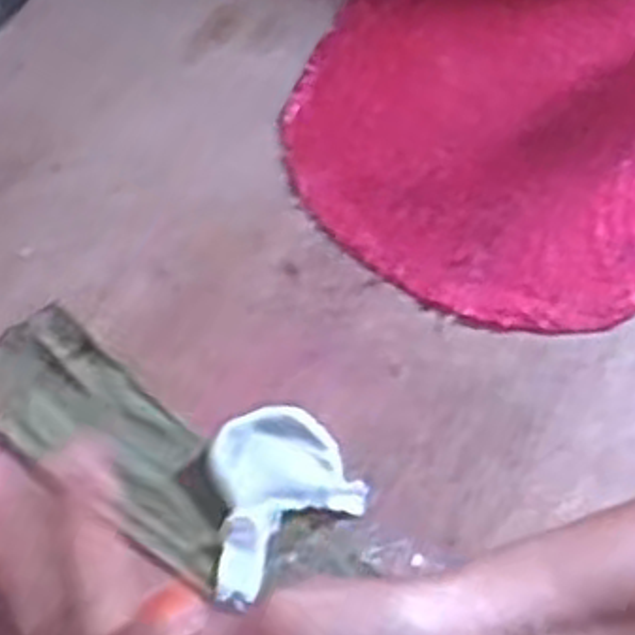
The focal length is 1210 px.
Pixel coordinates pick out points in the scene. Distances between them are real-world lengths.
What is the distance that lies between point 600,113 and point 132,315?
0.297m

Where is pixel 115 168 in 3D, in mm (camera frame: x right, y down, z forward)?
(-123, -93, 764)

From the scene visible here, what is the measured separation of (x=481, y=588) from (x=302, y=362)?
0.278 m

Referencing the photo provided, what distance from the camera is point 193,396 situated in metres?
0.665

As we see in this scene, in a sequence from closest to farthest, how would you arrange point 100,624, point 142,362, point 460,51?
point 100,624 → point 142,362 → point 460,51

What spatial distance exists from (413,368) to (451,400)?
0.095ft

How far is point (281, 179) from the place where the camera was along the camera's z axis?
0.728 meters

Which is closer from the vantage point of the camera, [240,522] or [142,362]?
[240,522]

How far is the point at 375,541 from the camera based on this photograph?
1.957ft

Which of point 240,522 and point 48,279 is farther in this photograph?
point 48,279

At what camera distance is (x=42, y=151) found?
2.565 feet

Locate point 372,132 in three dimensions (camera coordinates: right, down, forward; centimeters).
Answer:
(3.3, -11.3, 73.6)

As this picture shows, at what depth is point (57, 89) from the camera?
811mm

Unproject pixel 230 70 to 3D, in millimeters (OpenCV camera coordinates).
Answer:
(-56, -161, 790)

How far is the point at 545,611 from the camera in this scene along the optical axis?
0.403 metres

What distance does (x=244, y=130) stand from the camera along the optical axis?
2.499 ft

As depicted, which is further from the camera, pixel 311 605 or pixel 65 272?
pixel 65 272

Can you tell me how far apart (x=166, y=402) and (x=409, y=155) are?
202 mm

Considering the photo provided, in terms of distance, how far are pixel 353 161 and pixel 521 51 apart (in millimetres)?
132

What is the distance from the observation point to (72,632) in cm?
38.9

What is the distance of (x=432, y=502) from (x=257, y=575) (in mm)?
90

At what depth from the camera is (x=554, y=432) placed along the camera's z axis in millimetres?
609

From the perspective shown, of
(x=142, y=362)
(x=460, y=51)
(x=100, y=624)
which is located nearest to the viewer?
(x=100, y=624)
